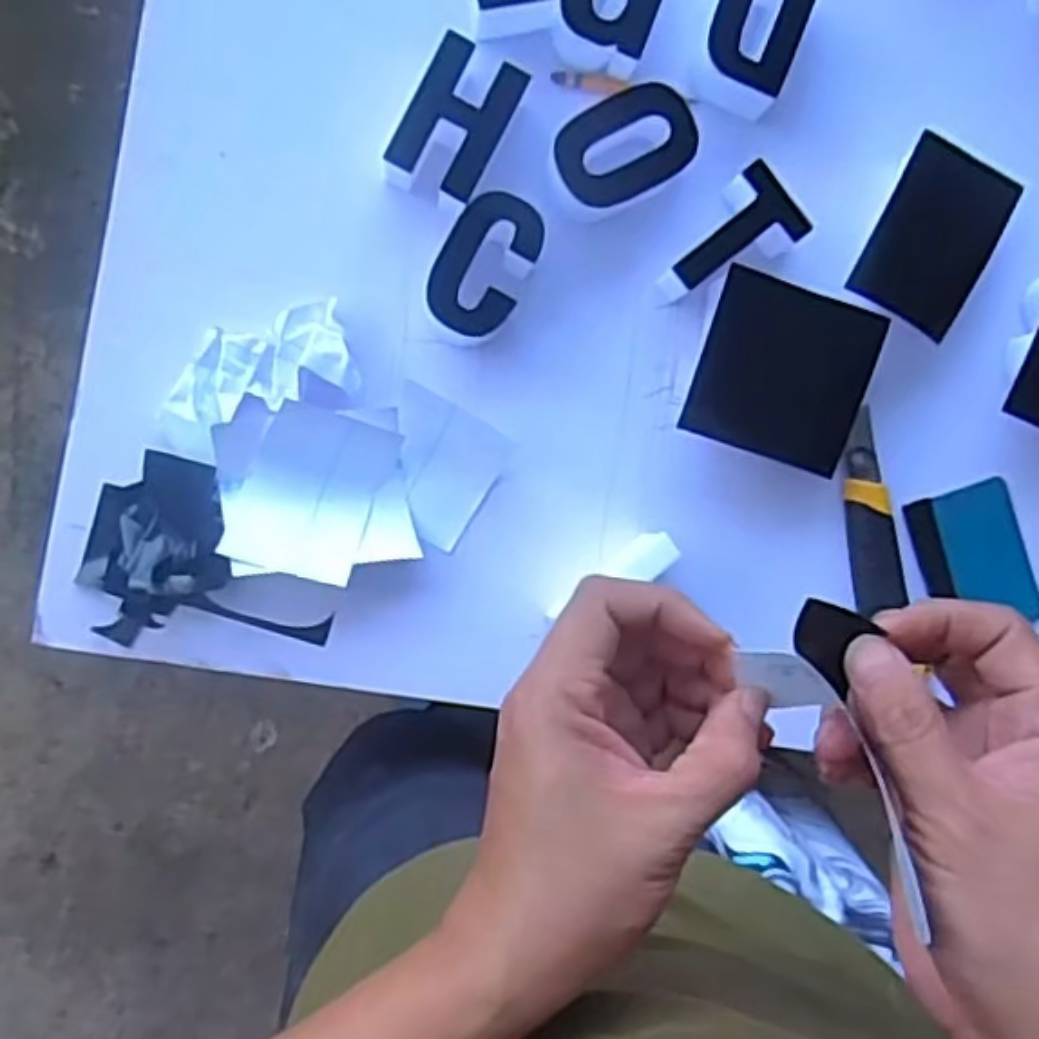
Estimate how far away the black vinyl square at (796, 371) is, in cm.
59.9
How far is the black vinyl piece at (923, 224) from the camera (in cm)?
60.9
